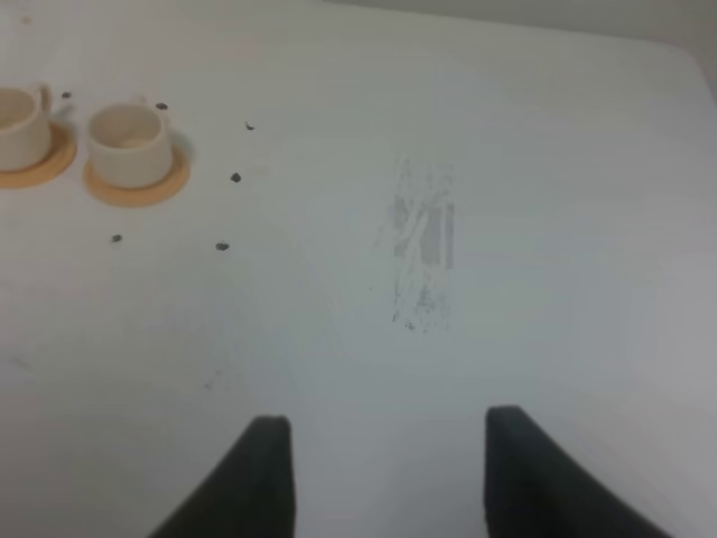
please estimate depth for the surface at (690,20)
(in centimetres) 68.8 cm
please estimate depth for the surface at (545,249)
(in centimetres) 49.5 cm
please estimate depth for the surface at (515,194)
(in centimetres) 53.2 cm
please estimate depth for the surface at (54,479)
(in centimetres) 35.8 cm
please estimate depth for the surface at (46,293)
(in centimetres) 43.5 cm
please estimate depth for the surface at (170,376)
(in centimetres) 40.3 cm
